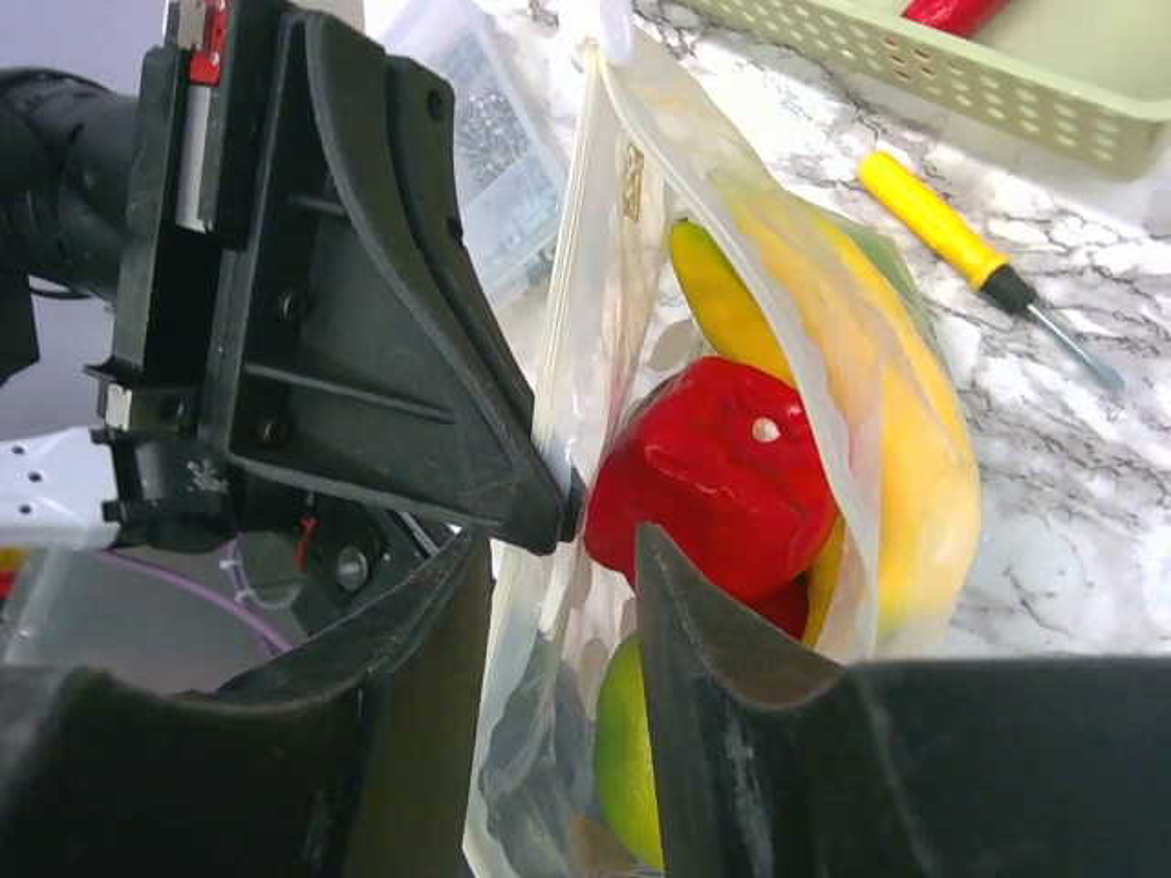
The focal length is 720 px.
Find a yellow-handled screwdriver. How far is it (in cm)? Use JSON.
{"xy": [888, 182], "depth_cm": 32.7}
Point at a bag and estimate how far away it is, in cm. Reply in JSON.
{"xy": [917, 535], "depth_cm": 19.3}
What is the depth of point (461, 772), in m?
0.112
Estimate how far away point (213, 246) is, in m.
0.160
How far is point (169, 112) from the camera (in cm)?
14.6
